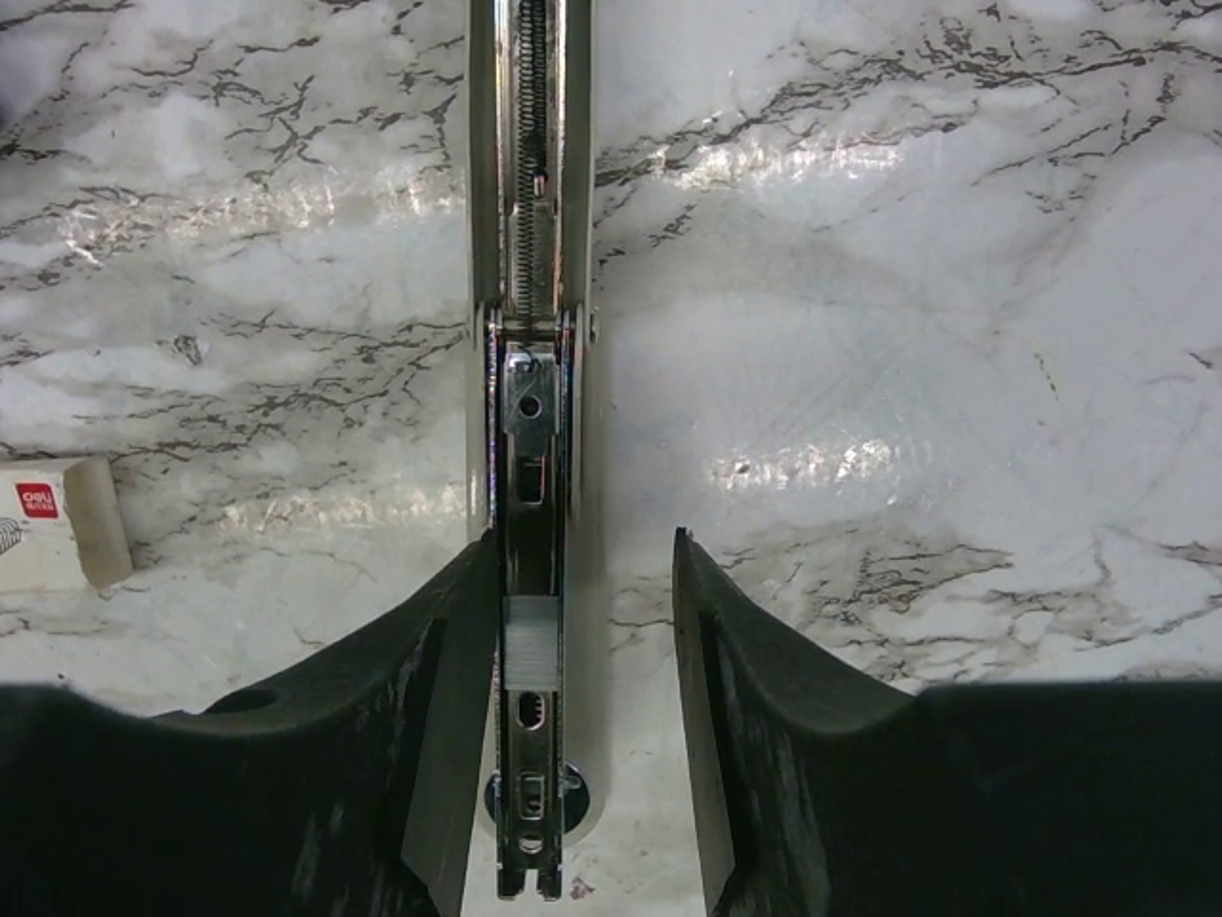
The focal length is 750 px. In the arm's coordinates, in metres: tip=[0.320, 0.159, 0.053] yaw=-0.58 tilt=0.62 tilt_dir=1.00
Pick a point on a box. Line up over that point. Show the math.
Box: pixel (62, 524)
Going straight down, the gripper lands at: (591, 504)
Gap right in the image ≈ -0.120 m
Gap up in the image ≈ 0.001 m
Image right, in the arm's axes = (cos(yaw), sin(yaw)) = (cos(-0.58), sin(-0.58)) = (0.836, -0.548)
Image up, in the arm's axes = (-sin(yaw), cos(yaw)) = (0.548, 0.836)
Move = gap right × image right + gap up × image up = -0.120 × (0.836, -0.548) + 0.001 × (0.548, 0.836) = (-0.100, 0.067) m
Goal = tip + move = (0.320, 0.159) + (-0.100, 0.067) = (0.220, 0.226) m
Distance to move = √((-0.100)² + 0.067²) = 0.120 m
Already lined up (within 0.02 m)? 0.120 ≥ 0.02, so no
